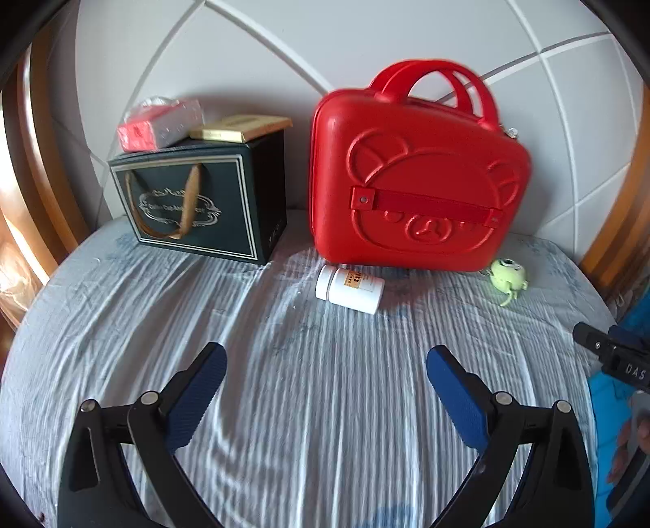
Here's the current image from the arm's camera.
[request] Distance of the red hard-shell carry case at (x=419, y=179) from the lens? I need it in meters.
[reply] Approximately 0.248 meters.
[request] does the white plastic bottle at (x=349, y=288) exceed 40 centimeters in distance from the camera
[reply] No.
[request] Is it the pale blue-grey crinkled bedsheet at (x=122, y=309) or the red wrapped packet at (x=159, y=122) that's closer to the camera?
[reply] The red wrapped packet.
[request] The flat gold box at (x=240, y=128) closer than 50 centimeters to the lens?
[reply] Yes.
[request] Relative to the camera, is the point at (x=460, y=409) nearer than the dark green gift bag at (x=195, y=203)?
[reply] Yes.
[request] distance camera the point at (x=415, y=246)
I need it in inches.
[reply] Approximately 12.4 inches.
